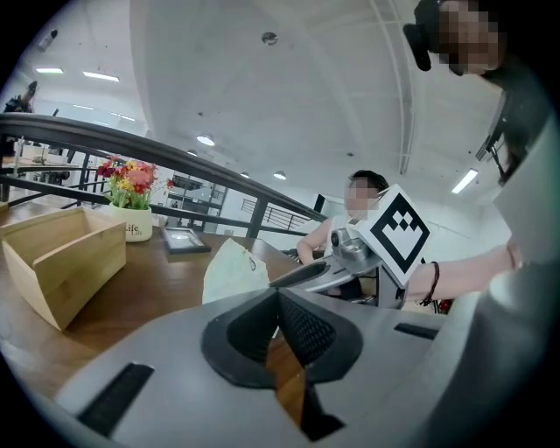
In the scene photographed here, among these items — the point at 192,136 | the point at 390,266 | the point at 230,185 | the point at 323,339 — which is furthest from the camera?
the point at 192,136

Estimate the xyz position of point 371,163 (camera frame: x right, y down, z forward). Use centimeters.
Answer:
(283.2, -185.9, 334.9)

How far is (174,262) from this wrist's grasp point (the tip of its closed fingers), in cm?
26.3

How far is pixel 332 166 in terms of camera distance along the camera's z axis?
4244 mm

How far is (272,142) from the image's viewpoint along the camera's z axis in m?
3.91

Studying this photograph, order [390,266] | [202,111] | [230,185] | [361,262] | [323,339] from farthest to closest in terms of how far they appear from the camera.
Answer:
[202,111] → [230,185] → [361,262] → [390,266] → [323,339]

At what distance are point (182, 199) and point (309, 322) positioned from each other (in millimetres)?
7109

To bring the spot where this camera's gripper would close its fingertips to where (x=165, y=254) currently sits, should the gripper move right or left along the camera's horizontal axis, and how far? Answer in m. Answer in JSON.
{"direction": "left", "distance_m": 0.264}

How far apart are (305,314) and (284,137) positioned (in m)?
4.39

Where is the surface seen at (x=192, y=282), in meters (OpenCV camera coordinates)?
(-0.158, 0.107, 0.205)

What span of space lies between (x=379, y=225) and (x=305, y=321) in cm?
8.8

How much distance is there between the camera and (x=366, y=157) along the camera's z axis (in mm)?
3205

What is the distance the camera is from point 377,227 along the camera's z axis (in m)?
0.09

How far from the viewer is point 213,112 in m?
2.88

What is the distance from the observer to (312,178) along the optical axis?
206.53 inches

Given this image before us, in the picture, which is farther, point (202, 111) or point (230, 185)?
point (202, 111)

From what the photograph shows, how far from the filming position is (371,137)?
249.8 cm

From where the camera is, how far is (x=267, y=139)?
3.84 m

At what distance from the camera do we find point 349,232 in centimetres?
14.0

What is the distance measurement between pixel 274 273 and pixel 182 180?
724.2cm

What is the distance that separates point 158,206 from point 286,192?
6018 mm

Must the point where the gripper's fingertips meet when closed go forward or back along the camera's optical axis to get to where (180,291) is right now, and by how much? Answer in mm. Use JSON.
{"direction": "forward", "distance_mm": 60}

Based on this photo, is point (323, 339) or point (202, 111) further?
point (202, 111)

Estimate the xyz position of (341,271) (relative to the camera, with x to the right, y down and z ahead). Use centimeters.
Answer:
(5.9, 4.5, 11.3)

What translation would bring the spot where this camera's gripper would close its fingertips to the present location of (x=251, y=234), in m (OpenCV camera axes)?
(-0.164, 0.011, 0.635)

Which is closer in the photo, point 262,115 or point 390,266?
point 390,266

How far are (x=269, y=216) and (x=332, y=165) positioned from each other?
11.500 ft
